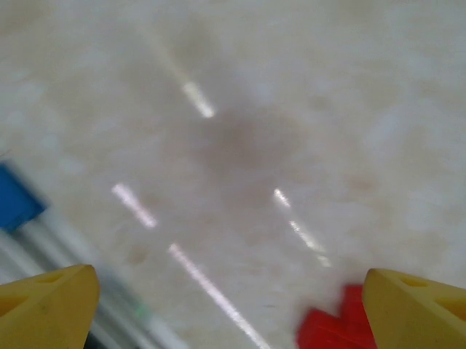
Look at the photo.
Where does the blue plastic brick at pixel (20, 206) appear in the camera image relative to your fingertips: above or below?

In the camera image, the blue plastic brick at pixel (20, 206) is above the fingertips.

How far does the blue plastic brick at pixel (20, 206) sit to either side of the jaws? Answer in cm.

For the blue plastic brick at pixel (20, 206): 15 centimetres to the left.

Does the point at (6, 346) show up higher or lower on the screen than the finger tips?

In the picture, the point at (6, 346) appears lower than the finger tips.

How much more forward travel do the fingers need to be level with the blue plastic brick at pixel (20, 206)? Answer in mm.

100 millimetres ahead.

